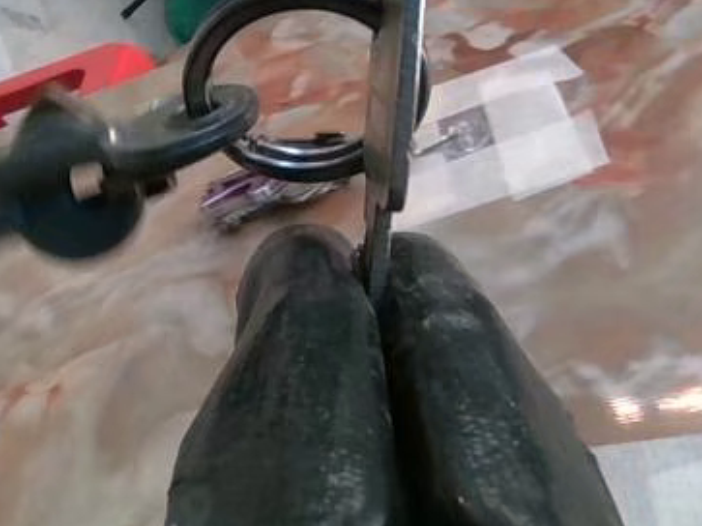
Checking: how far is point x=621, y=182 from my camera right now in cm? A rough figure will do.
It's roughly 33 centimeters from the lens.
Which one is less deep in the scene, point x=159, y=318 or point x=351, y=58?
The nearer one is point x=159, y=318.
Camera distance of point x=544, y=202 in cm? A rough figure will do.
33 centimeters or so.
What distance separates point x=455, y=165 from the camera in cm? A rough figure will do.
It's about 37 centimeters away.
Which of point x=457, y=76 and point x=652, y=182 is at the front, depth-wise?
Point x=652, y=182 is nearer.
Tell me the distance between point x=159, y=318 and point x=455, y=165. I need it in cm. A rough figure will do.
Approximately 16 centimeters.
